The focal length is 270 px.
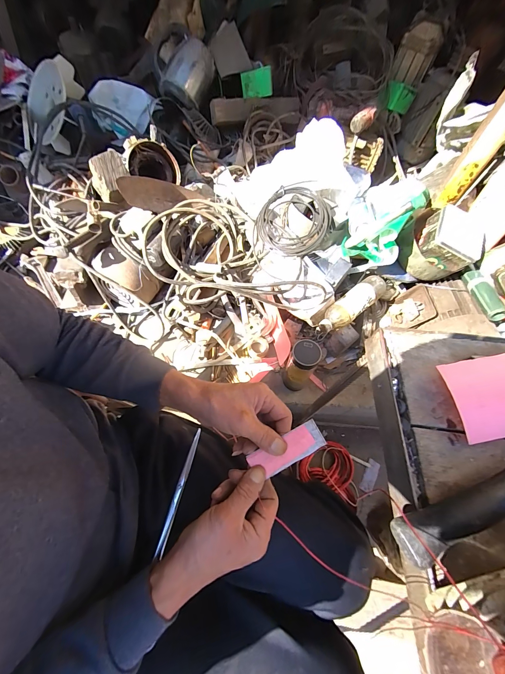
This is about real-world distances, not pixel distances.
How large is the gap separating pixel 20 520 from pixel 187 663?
27.2 cm

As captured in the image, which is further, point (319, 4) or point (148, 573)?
point (319, 4)

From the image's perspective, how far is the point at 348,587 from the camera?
0.33 m

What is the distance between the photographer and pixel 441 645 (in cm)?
18.8

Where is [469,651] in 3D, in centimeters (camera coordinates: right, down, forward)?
(15.5, 22.5, 19.1)

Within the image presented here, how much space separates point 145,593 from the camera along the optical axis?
0.867 feet

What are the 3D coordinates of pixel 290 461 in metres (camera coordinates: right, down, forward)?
(0.045, 0.148, 0.318)

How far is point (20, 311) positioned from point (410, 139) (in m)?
1.65

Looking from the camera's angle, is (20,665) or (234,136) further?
(234,136)

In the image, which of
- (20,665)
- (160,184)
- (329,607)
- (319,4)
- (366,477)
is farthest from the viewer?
(319,4)

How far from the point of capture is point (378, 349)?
334 mm

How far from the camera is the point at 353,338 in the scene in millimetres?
690

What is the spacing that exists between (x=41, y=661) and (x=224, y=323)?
614mm

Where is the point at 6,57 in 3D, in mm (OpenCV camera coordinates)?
(-965, -1097, 1048)

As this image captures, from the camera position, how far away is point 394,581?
2.144 feet

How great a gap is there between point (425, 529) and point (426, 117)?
1587mm

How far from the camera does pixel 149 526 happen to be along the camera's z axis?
353 mm

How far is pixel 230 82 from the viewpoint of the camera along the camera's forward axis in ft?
3.37

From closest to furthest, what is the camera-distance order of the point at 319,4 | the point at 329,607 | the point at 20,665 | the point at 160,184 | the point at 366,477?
the point at 20,665
the point at 329,607
the point at 160,184
the point at 366,477
the point at 319,4

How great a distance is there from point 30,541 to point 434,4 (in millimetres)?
1898

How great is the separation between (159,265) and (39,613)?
2.130 feet

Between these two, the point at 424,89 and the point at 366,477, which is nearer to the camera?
the point at 366,477

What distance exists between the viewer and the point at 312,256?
2.415 feet
